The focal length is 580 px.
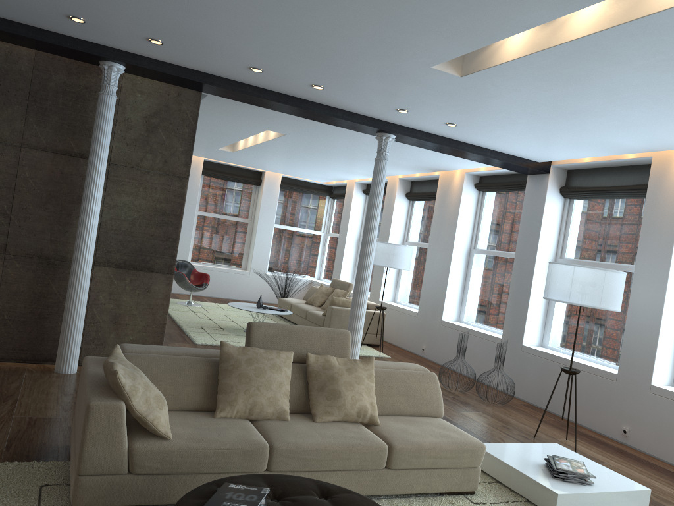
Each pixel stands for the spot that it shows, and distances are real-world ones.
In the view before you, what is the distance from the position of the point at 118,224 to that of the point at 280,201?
27.1ft

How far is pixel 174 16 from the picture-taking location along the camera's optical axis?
4.19 m

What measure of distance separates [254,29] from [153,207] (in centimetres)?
241

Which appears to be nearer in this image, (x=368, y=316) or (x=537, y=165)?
(x=537, y=165)

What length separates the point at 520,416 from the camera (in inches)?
256

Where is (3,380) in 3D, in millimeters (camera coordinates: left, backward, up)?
(2804, -4909, -1071)

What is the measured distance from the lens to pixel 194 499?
8.39ft

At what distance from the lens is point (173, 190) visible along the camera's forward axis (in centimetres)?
597

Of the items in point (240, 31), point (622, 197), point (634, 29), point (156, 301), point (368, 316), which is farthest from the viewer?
point (368, 316)

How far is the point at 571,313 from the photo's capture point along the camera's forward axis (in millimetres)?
7259

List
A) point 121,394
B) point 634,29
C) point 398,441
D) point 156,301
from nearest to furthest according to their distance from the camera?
point 121,394 → point 634,29 → point 398,441 → point 156,301

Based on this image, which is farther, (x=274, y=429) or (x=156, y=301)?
(x=156, y=301)

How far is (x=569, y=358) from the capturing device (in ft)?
22.6

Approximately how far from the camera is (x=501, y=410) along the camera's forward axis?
665cm

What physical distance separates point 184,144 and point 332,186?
852 centimetres

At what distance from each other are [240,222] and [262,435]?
10.4 m

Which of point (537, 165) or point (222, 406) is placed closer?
point (222, 406)

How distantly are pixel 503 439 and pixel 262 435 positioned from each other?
9.60 ft

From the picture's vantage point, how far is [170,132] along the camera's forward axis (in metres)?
5.91

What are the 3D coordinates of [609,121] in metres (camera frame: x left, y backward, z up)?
(-2.39, -5.10, 1.15)

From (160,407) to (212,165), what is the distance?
10.5 m

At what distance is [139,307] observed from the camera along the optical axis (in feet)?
19.4

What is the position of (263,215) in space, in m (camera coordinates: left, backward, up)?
(1.69, -13.41, 0.87)
